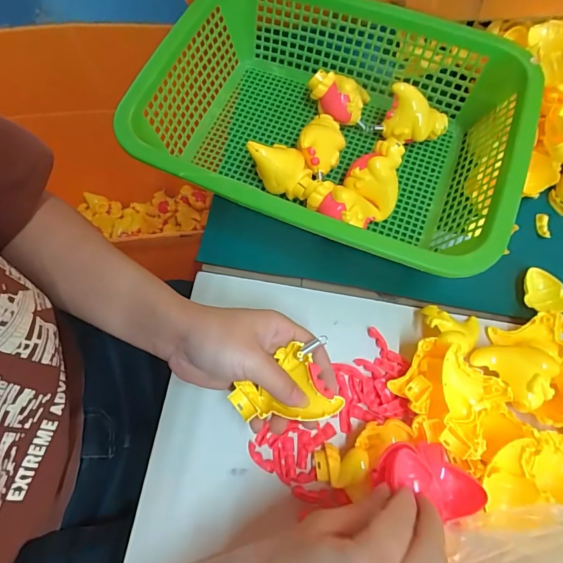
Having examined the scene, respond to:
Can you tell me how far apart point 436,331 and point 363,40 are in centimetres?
31.8

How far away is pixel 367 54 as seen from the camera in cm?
42.2

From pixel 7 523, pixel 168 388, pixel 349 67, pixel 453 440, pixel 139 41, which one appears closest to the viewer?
pixel 7 523

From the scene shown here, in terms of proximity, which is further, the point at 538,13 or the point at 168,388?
the point at 538,13

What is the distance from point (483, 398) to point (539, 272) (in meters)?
0.144

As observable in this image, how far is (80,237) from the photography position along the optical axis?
30.9 cm

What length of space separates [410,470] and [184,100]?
40.0 cm

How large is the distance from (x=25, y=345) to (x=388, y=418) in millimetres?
281

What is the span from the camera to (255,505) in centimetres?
32.3

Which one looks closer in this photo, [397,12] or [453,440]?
[453,440]

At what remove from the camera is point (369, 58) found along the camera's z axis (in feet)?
1.397

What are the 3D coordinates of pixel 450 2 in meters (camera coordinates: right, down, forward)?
(0.180, -0.302, 0.402)

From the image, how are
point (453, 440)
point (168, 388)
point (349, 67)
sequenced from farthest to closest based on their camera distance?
point (349, 67)
point (168, 388)
point (453, 440)

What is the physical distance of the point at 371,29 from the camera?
398 mm

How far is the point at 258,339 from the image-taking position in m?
0.280

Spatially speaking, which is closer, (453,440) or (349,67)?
(453,440)

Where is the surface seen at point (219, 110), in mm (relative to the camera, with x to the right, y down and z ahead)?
(-75, -205, 441)

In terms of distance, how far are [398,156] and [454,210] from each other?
0.076 metres

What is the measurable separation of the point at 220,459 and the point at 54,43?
2.188 feet

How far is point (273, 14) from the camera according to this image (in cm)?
41.3

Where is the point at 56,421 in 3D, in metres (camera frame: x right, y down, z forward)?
(-0.163, 0.100, 0.278)

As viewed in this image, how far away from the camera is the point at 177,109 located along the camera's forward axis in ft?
1.287

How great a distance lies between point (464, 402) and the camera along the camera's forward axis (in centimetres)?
32.7
